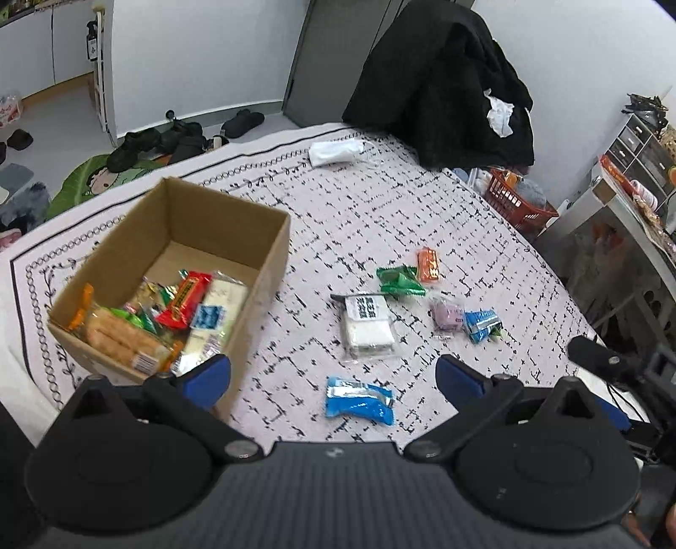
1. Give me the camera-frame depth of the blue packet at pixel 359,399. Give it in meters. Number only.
0.279
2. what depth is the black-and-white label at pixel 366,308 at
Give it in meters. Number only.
0.343
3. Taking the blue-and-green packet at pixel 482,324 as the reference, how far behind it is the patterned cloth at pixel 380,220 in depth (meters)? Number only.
0.102
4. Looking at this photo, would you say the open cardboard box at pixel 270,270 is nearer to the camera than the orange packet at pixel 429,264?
Yes.
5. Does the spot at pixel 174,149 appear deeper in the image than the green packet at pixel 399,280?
Yes.
